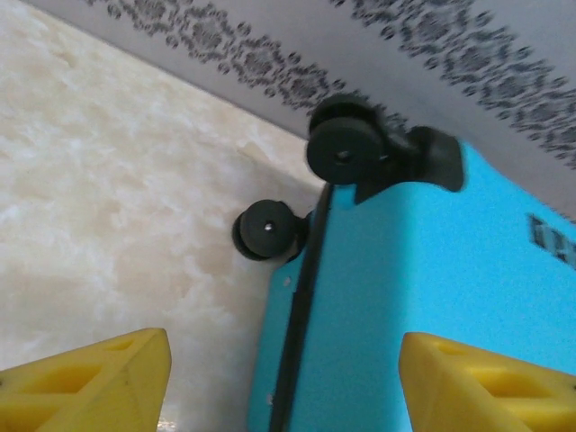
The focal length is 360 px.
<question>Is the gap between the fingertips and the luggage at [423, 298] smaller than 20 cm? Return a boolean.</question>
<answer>True</answer>
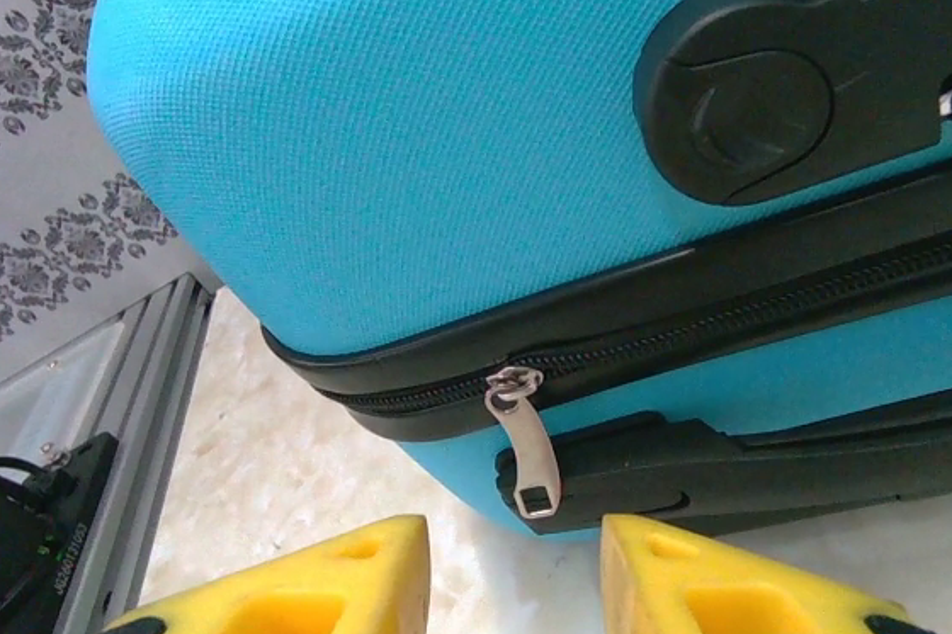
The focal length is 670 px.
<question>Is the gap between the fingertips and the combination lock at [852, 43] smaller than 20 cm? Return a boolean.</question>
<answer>True</answer>
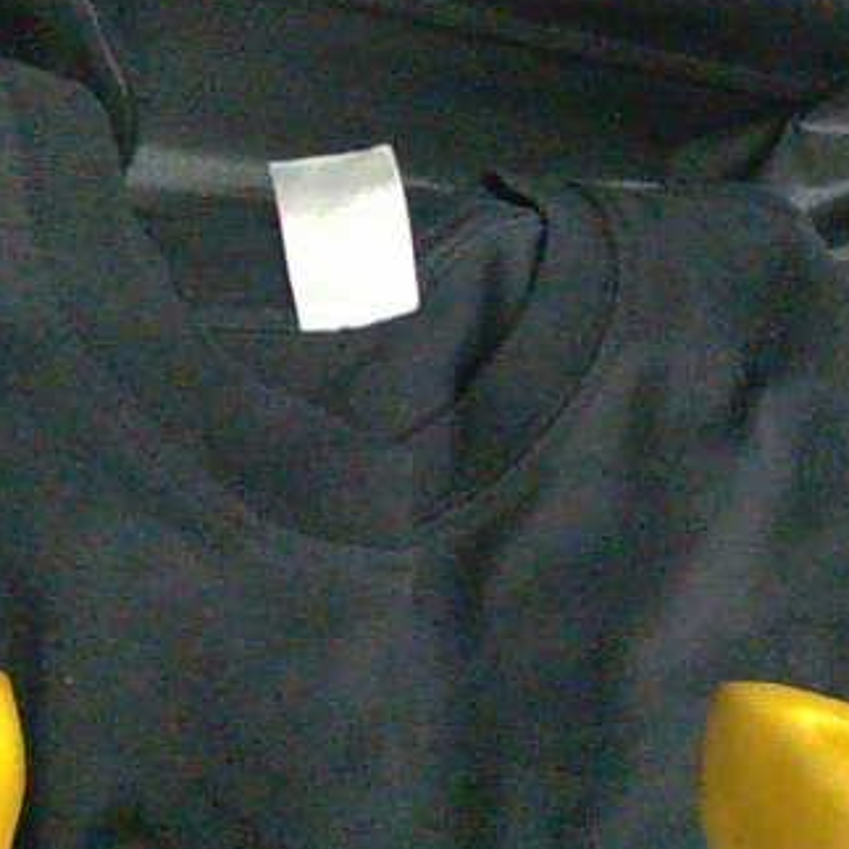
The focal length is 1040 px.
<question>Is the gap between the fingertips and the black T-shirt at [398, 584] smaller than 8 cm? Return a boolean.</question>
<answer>False</answer>
